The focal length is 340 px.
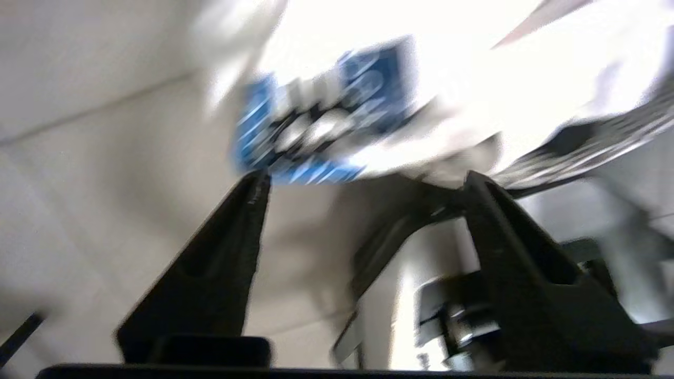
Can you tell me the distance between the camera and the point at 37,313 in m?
0.78

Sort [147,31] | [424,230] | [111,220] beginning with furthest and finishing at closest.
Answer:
[111,220], [147,31], [424,230]

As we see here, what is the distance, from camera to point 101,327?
2.661 ft

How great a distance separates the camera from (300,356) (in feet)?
2.99

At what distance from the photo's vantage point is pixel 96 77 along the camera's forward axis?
0.59 metres

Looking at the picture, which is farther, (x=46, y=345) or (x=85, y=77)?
(x=46, y=345)

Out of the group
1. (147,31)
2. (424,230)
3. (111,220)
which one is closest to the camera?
(424,230)

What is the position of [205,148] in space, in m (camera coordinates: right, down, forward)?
(-0.245, -0.084, 0.654)

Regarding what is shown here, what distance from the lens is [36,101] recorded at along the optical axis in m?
0.60

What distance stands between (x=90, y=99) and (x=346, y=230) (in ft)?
1.74

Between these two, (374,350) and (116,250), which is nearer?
(374,350)

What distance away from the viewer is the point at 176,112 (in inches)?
24.52

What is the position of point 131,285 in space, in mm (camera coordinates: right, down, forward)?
(-453, 207, 768)

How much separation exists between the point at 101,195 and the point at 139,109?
0.20 metres

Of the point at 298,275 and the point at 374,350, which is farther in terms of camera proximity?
the point at 298,275

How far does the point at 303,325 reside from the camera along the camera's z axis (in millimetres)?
856

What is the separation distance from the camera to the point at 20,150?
24.76 inches

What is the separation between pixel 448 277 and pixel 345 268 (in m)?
0.33

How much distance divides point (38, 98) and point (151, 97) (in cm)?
18.9

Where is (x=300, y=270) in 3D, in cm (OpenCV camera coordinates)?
(-7.9, 17.6, 78.4)

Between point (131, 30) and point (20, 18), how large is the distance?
162mm

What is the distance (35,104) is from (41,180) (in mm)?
146

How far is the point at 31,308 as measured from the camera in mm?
769
